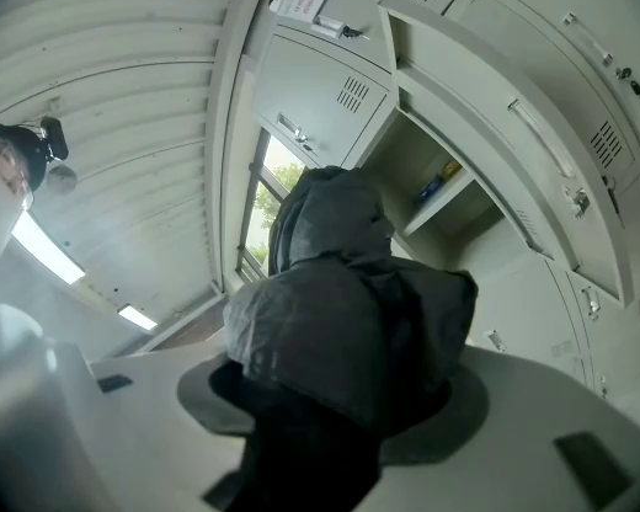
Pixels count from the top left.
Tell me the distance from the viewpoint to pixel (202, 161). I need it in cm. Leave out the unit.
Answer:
162.2
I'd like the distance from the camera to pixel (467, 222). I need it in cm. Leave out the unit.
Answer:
64.1
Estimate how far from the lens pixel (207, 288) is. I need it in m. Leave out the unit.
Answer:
4.052
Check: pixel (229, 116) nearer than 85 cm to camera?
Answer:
Nope
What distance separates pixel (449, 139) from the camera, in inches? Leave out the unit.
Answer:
10.2
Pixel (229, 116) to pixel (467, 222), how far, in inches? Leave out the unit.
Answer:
70.4
